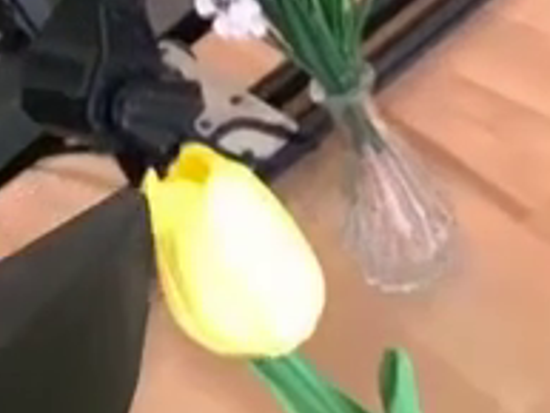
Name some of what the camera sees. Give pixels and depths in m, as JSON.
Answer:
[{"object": "yellow tulip", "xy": [232, 252], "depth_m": 0.196}]

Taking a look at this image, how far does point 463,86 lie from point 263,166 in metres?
0.153

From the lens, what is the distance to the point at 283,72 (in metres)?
0.719

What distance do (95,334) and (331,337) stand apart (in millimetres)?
479

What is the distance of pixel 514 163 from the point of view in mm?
592

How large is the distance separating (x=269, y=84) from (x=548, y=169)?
23.7 centimetres

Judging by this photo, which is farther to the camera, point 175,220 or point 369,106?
point 369,106

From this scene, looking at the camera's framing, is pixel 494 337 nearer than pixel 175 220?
No

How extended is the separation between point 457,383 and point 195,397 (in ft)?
0.512

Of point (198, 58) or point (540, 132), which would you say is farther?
point (198, 58)

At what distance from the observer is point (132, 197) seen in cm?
10.2

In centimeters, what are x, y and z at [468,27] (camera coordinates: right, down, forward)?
(14.8, -13.7, 69.4)

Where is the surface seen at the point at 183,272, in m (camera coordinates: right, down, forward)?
(-0.019, 0.013, 0.199)

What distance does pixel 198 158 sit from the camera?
20.3 cm

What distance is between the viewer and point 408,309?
1.808ft

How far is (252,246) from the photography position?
0.197m

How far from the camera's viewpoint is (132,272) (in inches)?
3.73

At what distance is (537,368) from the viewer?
19.56 inches
